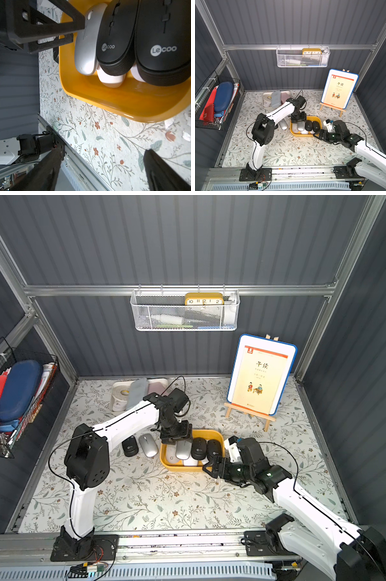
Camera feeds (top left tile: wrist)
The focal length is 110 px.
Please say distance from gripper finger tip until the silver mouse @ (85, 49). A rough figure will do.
14 centimetres
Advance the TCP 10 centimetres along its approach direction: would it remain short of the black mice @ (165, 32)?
no
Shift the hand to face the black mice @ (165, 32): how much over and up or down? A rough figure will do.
6 centimetres to the right / 9 centimetres up
